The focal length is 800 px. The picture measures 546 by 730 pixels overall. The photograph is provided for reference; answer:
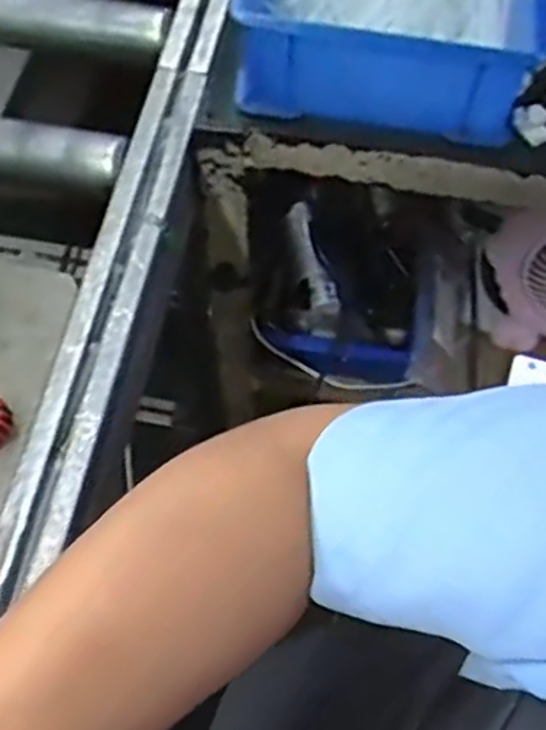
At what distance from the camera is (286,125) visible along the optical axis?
0.586m

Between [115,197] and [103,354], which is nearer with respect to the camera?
[103,354]

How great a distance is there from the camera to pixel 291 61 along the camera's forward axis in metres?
0.541

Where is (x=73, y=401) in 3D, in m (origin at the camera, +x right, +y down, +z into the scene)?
(-0.121, 0.023, 0.488)

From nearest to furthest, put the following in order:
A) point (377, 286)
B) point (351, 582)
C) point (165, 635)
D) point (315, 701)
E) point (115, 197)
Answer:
point (165, 635)
point (351, 582)
point (315, 701)
point (115, 197)
point (377, 286)

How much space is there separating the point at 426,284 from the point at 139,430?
492 millimetres

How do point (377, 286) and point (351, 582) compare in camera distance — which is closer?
point (351, 582)

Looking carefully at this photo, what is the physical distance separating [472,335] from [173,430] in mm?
471

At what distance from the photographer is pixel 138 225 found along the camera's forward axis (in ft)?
1.841

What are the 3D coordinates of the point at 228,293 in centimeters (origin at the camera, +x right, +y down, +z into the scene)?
(-4.3, -6.8, 77.7)

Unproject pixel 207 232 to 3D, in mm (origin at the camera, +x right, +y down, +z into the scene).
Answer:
(-57, -115, 705)

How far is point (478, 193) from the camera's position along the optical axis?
612mm

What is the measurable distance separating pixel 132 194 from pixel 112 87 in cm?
45.0

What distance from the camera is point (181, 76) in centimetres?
63.8

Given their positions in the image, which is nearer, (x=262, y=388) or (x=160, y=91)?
(x=160, y=91)

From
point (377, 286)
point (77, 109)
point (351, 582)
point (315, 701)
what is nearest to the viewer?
point (351, 582)

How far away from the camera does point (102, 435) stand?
48.0 cm

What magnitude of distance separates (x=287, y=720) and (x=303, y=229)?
1.844ft

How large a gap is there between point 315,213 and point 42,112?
14.94 inches

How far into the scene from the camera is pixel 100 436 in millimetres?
478

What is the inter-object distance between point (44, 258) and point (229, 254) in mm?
272

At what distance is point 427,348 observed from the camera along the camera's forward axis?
35.86 inches

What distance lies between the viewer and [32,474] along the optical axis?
468 mm
